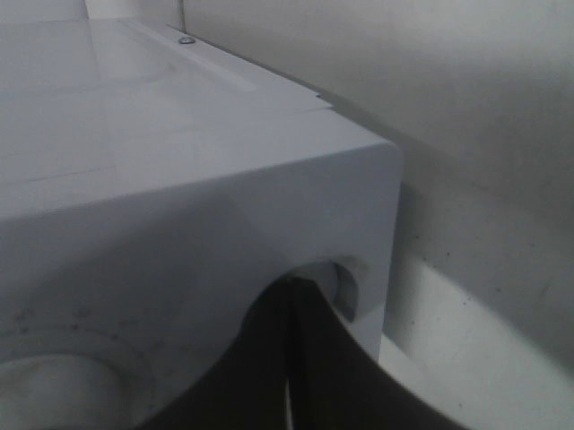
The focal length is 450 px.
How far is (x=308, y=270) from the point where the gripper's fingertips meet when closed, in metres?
0.02

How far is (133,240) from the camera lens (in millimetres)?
86

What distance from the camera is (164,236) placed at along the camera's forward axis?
0.290ft

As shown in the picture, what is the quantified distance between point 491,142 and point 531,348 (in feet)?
0.17

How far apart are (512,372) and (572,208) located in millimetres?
49

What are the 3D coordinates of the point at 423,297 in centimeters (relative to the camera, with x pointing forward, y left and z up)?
(14.1, -4.3, -3.2)

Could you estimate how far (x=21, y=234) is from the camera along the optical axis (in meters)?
0.08

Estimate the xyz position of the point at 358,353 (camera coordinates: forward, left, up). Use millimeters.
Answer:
(82, -13, -28)

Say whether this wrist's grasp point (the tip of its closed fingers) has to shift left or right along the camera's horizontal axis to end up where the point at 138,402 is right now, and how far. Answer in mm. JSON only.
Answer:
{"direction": "left", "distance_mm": 33}

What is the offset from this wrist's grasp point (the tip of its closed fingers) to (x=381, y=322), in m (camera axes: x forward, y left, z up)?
(0.014, -0.028, -0.006)

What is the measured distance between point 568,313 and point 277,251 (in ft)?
0.21

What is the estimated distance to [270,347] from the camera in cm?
8.4

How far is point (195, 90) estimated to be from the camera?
5.70 inches

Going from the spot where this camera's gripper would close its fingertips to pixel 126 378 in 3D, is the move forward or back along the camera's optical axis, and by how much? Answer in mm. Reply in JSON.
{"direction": "back", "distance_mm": 23}

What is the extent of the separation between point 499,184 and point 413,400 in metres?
0.06

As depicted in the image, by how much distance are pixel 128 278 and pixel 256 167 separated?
0.110ft

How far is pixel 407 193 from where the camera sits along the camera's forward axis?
13.7 cm

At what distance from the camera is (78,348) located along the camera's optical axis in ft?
0.29

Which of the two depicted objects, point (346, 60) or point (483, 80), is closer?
point (483, 80)

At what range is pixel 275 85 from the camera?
0.503ft

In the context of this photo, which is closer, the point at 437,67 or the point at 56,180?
the point at 56,180

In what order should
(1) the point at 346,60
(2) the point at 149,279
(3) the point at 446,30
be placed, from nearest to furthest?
(2) the point at 149,279 → (3) the point at 446,30 → (1) the point at 346,60

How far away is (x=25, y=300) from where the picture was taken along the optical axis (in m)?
0.08

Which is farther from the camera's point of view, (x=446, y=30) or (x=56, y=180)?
(x=446, y=30)

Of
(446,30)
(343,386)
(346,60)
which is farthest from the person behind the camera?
(346,60)

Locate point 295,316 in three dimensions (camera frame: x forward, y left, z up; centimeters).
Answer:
(9.6, -0.2, -2.6)

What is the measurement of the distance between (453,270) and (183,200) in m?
0.08
